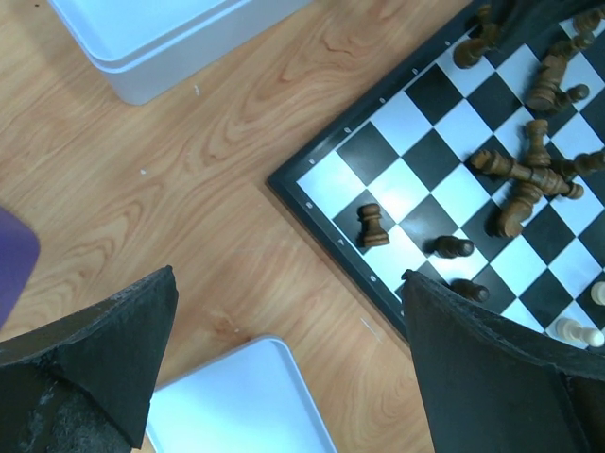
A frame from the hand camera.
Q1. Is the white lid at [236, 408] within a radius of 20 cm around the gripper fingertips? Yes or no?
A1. Yes

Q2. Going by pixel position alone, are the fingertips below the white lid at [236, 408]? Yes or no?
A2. No

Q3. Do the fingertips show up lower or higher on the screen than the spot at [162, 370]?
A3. Higher

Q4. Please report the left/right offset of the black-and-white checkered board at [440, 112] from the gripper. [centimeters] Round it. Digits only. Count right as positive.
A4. +10

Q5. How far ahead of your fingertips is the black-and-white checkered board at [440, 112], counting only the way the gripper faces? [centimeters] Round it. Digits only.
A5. 16

